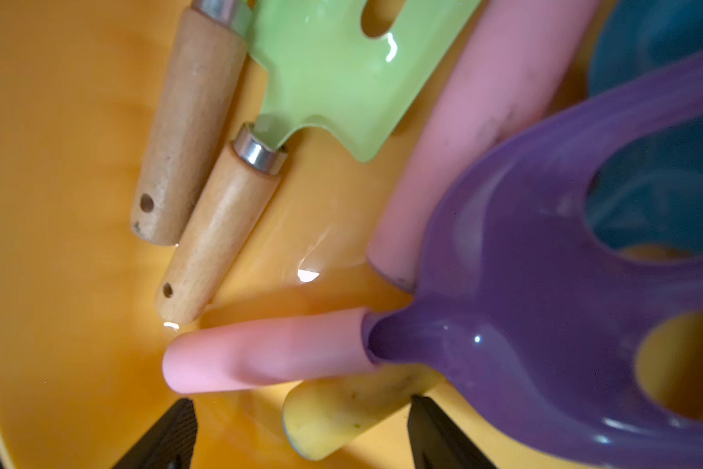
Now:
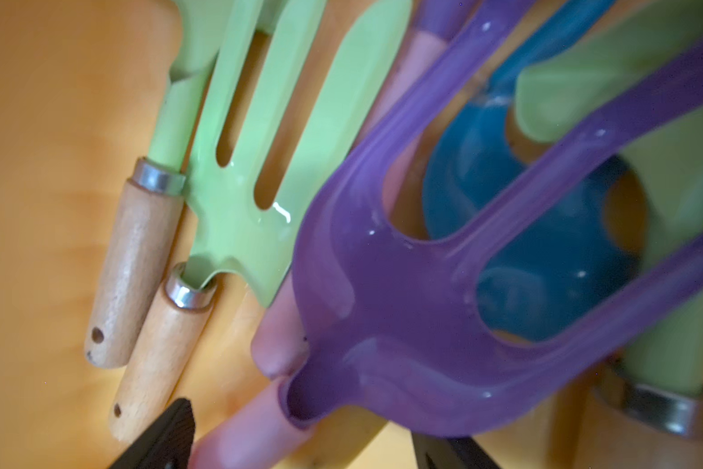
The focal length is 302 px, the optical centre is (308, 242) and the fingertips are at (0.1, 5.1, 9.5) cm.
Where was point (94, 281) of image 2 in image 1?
[143, 135]
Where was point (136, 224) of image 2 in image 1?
[195, 64]
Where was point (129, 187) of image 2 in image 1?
[188, 14]
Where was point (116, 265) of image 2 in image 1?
[170, 117]
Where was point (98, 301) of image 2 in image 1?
[148, 160]
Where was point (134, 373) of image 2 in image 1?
[190, 248]
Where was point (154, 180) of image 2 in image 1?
[219, 5]
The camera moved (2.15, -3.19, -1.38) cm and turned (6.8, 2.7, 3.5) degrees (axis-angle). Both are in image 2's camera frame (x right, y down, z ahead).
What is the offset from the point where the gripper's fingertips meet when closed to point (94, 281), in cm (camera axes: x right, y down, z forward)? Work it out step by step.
In image 1: (143, 135)
Lens distortion: small, but non-square pixels can throw off triangulation
Depth by eye ≈ 14.1 cm
Right of the camera = (x − centre x) × depth ÷ focal length = (94 − 308) × 14.1 ÷ 302 = -10.0 cm
Down from the camera = (y − centre y) × depth ÷ focal length = (281 − 242) × 14.1 ÷ 302 = 1.8 cm
From the fingertips = (right, down, depth) − fingertips = (-10.0, 1.8, 14.1) − (0.1, 5.1, 9.5) = (-10.1, -3.3, 4.6) cm
Would the fingertips close on that exact spot? no
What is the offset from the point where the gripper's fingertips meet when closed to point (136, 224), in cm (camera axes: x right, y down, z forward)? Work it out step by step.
In image 1: (195, 64)
Lens distortion: small
Corrected for the turn = (195, 64) rotated by (-6.8, -2.7, -3.5) degrees = (176, 114)
Shift in y = 114 − 224 = -110 px
Pixels from centre = 114 − 242 = -128 px
Depth = (focal length × move down − pixels from centre × move ahead) ÷ shift = (302 × (-3.19) − (-128) × (-1.38)) ÷ (-110) = (-963.38 − 176.64) ÷ (-110) = -1140.02 ÷ (-110) = 10.4 cm
Right of the camera = (x − centre x) × depth ÷ focal length = (136 − 308) × 10.4 ÷ 302 = -5.9 cm
Down from the camera = (y − centre y) × depth ÷ focal length = (224 − 242) × 10.4 ÷ 302 = -0.6 cm
From the fingertips = (right, down, depth) − fingertips = (-5.9, -0.6, 10.4) − (0.1, 5.1, 9.5) = (-6.0, -5.7, 0.9) cm
Would the fingertips close on that exact spot? no
